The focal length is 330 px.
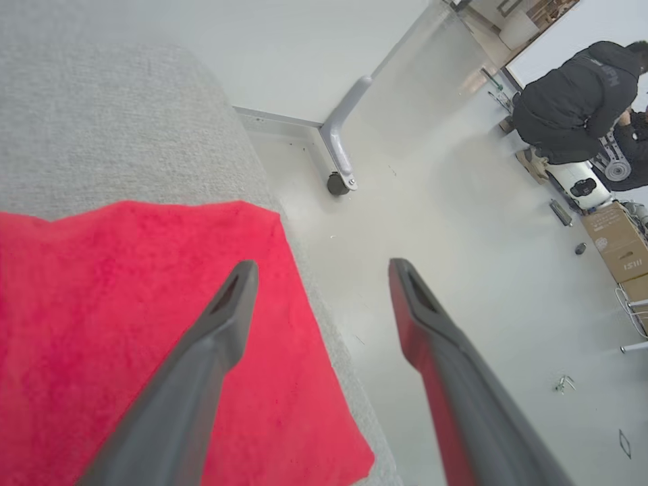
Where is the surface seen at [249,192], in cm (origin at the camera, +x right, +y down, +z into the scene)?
(-5.5, -3.7, 24.4)

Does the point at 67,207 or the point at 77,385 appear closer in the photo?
the point at 77,385

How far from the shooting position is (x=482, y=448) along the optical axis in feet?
0.192

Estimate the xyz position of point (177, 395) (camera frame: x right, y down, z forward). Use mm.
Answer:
(-29, 30, 64)

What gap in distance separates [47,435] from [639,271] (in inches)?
132.79

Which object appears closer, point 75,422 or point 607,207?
point 75,422

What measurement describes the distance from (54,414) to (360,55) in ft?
2.588

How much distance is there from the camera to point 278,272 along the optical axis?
193mm

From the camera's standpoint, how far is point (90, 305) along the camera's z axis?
0.118m

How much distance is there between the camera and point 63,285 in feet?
0.378

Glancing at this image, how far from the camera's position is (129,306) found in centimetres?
12.8

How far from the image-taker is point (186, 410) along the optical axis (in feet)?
0.207

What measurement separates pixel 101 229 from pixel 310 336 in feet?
0.384

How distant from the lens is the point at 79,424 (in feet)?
0.340

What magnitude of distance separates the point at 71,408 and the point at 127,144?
0.145 meters

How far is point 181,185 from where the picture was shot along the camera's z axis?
0.202 m

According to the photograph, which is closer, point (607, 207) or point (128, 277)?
point (128, 277)
